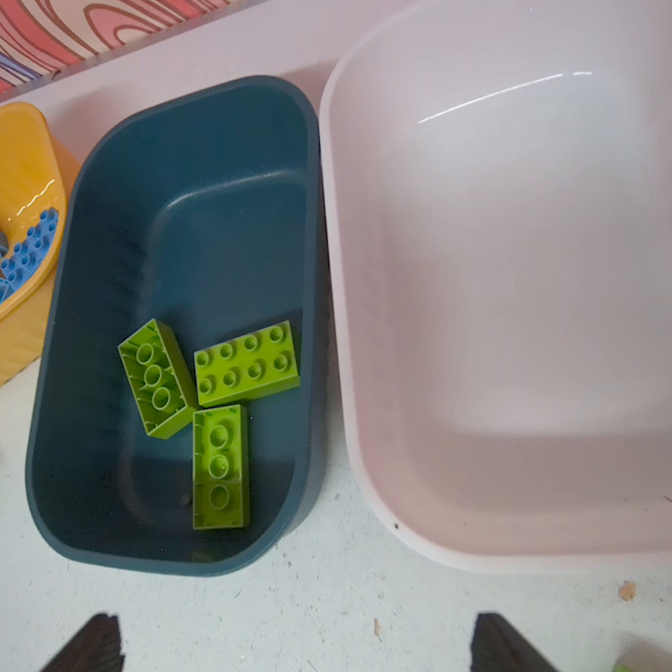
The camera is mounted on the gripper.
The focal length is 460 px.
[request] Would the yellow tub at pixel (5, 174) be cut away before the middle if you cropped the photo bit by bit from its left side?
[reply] yes
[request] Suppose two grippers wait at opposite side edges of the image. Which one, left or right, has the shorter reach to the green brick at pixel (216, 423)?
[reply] left
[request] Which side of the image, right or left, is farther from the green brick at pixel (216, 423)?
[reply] right
